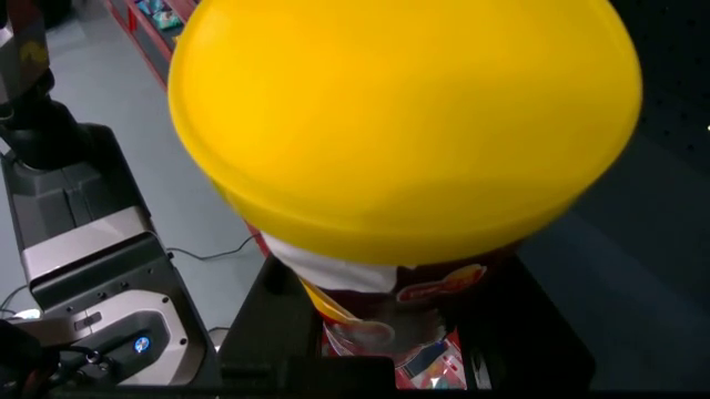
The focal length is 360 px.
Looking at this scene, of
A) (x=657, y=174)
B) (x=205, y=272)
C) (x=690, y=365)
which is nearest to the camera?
(x=690, y=365)

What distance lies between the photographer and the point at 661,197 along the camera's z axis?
34.6cm

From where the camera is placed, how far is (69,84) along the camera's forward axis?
1880 millimetres

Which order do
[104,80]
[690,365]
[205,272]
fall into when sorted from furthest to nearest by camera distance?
[104,80], [205,272], [690,365]

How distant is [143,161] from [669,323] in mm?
1766

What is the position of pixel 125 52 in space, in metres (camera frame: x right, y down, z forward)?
(-1.245, -0.814, 2.004)

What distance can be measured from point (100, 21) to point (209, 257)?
70.86 inches

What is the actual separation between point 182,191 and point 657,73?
1.51 m

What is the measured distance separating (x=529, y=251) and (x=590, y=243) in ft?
0.18

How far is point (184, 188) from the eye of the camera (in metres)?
1.50

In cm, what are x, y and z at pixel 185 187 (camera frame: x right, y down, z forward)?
(-68.6, -5.3, 150.5)

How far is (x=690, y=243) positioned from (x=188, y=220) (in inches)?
57.15

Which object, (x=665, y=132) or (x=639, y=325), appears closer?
(x=639, y=325)

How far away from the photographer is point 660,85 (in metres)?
0.37

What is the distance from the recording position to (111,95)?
1.82 metres

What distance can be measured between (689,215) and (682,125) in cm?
9.7

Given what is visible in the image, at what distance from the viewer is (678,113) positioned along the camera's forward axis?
0.37 metres

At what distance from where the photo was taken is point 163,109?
1759mm

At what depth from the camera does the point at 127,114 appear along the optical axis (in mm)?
1747

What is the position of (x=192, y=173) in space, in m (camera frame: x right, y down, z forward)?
(-0.675, -0.115, 1.542)

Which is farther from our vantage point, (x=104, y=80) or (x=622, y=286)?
(x=104, y=80)

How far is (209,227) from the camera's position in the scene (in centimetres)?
140.2
